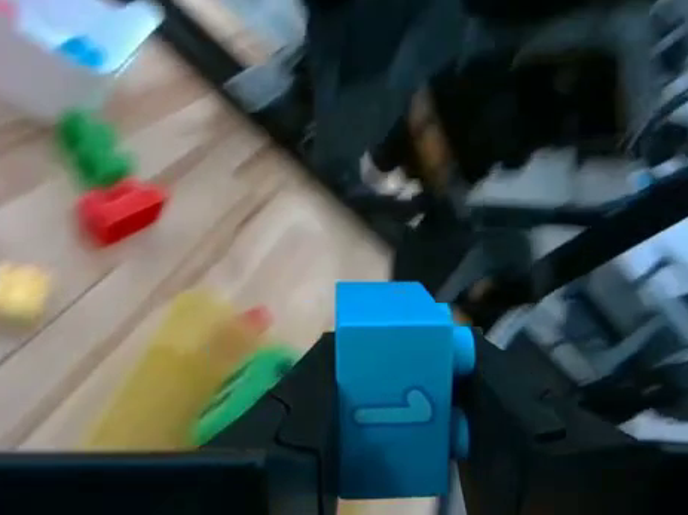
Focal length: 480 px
Distance of pixel (104, 143) relative to the blue brick at (394, 394)?
A: 713 millimeters B: 238 millimeters C: 412 millimeters
C
Going by depth from the camera, is pixel (104, 143) the nearer one relative to pixel (317, 394)?
A: Yes B: No
B
From where this photo was taken, how far away is the blue brick at (394, 394)?
A: 49 millimeters B: 81 millimeters
B
How far away does pixel (251, 122) sit from the point where this was shot?
A: 2794 millimeters B: 1301 millimeters C: 606 millimeters
C
What is the distance between the camera and pixel (88, 207)?
A: 91 millimeters B: 185 millimeters C: 378 millimeters
C
How far into the scene is pixel (623, 477), counting from the camera?
A: 73 millimeters B: 126 millimeters C: 42 millimeters D: 218 millimeters
C
Range to pixel (315, 463)?
A: 62 millimeters B: 106 millimeters
A
Please tell me the depth of pixel (46, 66) as seen from the camera.
A: 127 millimeters B: 624 millimeters C: 216 millimeters D: 367 millimeters
D
